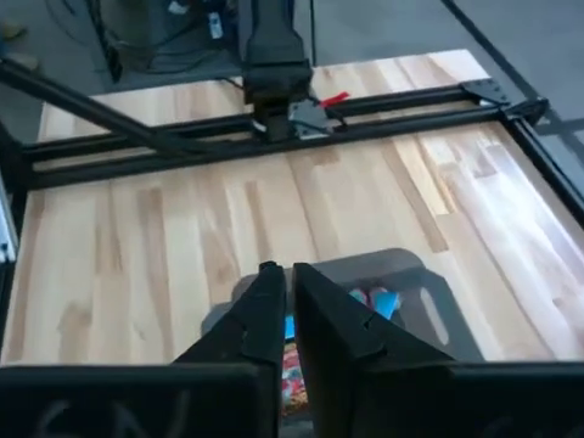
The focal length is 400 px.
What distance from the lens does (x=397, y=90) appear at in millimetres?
676

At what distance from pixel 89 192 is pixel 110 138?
3.53 inches

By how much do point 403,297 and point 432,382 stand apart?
453 mm

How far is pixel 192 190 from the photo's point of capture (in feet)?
1.78

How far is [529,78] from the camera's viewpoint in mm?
2114

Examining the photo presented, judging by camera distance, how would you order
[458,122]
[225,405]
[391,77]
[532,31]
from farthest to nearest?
1. [532,31]
2. [391,77]
3. [458,122]
4. [225,405]

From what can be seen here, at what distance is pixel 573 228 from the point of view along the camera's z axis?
0.55 metres

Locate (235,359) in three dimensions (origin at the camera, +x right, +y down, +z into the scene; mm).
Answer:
(-9, 21, 59)

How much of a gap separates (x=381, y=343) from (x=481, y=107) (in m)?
0.67

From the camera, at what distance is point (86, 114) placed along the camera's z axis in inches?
17.65

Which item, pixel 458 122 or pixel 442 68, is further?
pixel 442 68

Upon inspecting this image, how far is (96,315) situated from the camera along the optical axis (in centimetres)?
43.6

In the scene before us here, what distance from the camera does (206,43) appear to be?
174.4 cm

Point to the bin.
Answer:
(372,302)

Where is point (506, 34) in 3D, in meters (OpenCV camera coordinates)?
(1.209, -1.045, 2.334)

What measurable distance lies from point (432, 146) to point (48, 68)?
80.14 inches

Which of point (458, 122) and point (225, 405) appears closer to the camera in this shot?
point (225, 405)

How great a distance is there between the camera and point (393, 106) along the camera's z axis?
0.64 m
